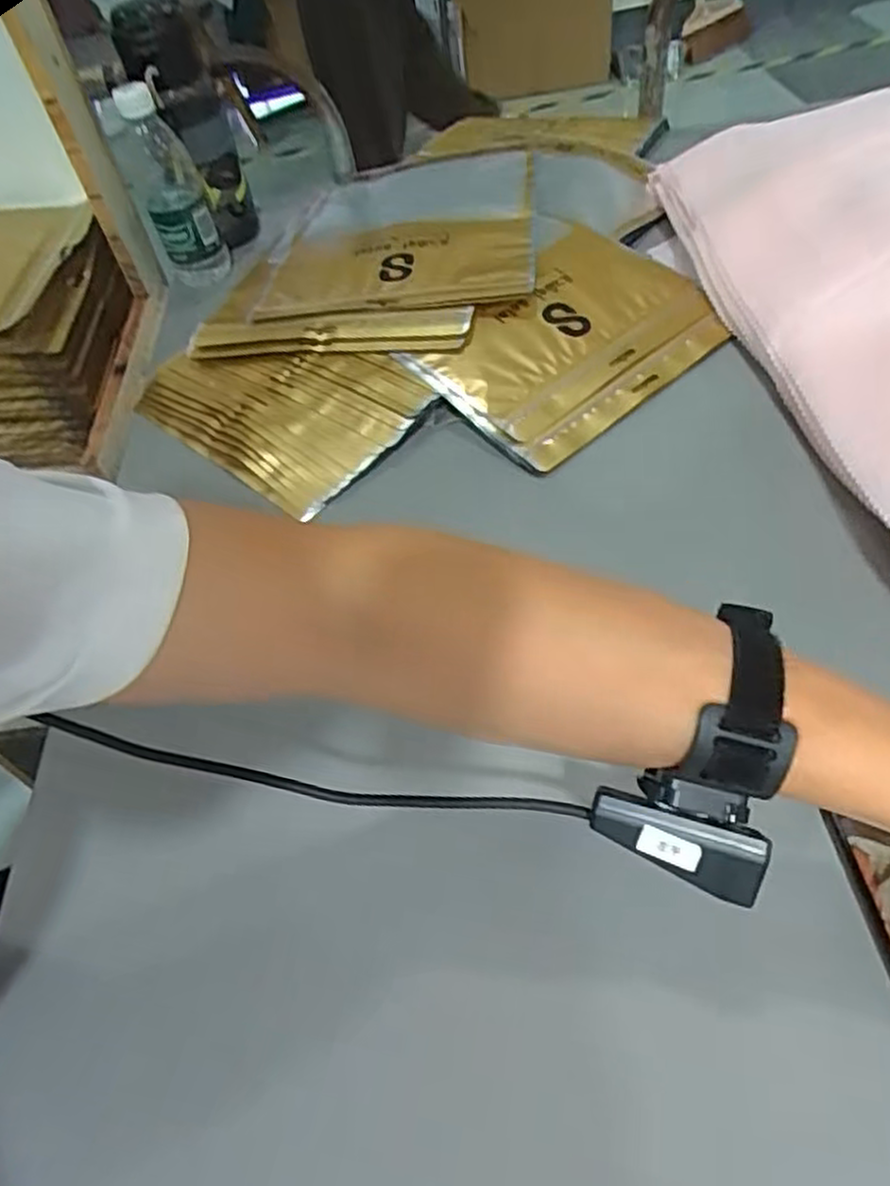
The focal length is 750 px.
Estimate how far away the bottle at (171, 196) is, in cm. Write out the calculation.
Edge pixels: (124, 84), (213, 281)
Physical size ≈ 21.0 cm
Apparent size = √((213 - 124)² + (281 - 84)²) = 216 px
Distance from the camera = focal length × physical size / apparent size = 750 × 21.0 / 216 = 72.9 cm
